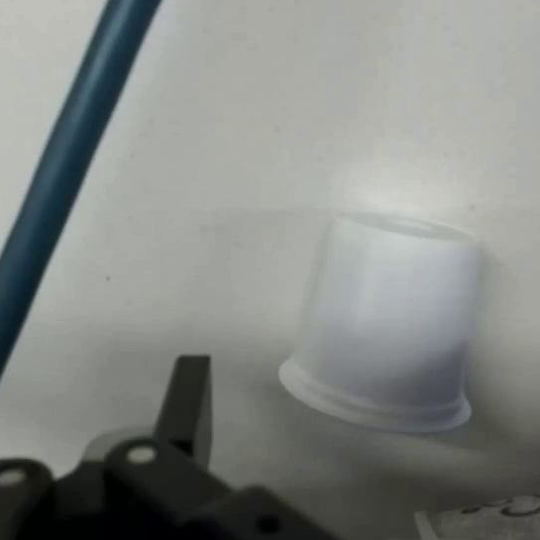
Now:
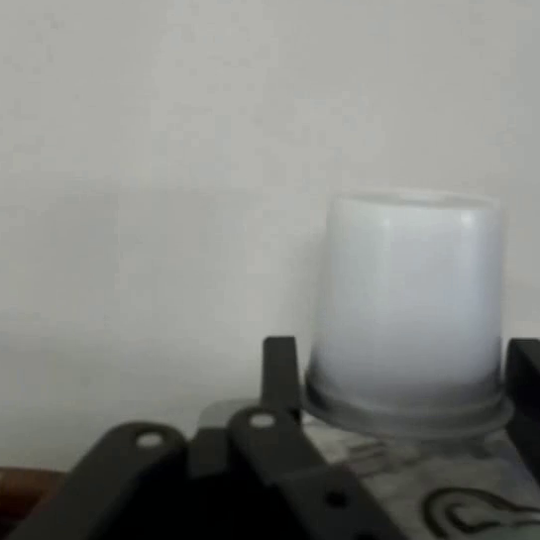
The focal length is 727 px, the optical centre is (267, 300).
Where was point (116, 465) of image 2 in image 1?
on the gripper
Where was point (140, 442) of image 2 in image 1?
on the gripper
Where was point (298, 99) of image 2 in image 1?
[521, 184]
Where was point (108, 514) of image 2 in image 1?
on the gripper
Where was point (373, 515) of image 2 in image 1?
on the gripper
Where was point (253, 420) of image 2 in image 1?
on the gripper
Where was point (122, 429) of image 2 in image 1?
on the gripper
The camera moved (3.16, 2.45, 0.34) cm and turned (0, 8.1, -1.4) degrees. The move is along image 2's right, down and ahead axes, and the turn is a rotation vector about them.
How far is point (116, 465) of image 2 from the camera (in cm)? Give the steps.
Match in image 1: it moves with the camera, so can't triangulate
Depth ≈ 11.0 cm
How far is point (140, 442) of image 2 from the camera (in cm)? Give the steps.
Match in image 1: it moves with the camera, so can't triangulate
Depth ≈ 11.5 cm
